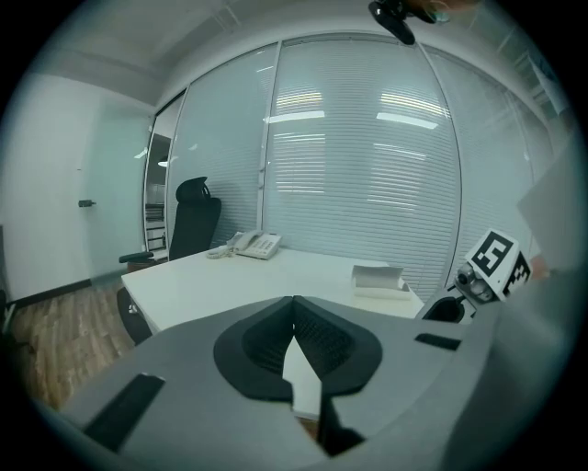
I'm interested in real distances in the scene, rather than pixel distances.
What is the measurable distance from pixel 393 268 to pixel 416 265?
1.295 feet

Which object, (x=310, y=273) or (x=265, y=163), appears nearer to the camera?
(x=310, y=273)

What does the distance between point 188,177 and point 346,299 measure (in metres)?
1.322

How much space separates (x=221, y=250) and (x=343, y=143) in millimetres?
772

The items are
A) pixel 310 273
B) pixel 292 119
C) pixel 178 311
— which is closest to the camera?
pixel 178 311

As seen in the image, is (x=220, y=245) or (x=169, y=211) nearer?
(x=220, y=245)

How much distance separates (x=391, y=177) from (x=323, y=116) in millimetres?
475

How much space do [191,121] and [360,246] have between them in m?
1.654

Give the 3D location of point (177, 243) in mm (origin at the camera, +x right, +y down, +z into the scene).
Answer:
(-790, 68, 782)

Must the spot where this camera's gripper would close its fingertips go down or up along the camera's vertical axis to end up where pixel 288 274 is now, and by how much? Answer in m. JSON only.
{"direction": "down", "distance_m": 0.080}

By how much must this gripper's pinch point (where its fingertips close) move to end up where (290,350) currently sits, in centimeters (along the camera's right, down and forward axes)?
(-1.2, 11.8, 5.7)

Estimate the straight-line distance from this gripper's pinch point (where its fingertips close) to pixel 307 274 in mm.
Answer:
348

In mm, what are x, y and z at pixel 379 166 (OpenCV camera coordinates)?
(416, -322, 571)

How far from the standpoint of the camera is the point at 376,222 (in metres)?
0.611

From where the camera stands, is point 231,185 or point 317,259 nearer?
point 317,259

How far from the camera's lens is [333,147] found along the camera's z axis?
24.37 inches

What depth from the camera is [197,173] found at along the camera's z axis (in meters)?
0.897

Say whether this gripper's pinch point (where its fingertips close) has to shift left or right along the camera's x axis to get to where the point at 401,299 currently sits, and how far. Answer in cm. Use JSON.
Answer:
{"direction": "right", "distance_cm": 27.2}

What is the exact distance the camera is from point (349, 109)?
0.561 metres

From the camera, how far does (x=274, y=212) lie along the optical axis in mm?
751

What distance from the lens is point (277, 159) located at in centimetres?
70.7

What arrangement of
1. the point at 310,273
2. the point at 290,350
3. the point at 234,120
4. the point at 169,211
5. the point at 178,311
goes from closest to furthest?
the point at 290,350
the point at 178,311
the point at 310,273
the point at 234,120
the point at 169,211

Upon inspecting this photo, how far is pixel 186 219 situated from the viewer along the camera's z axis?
0.765 metres

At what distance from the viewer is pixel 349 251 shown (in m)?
0.663

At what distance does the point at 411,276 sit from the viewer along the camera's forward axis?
1.906 feet

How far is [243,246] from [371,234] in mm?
596

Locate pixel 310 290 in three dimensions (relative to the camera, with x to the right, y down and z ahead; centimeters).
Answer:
(4.5, 15.0, 34.8)
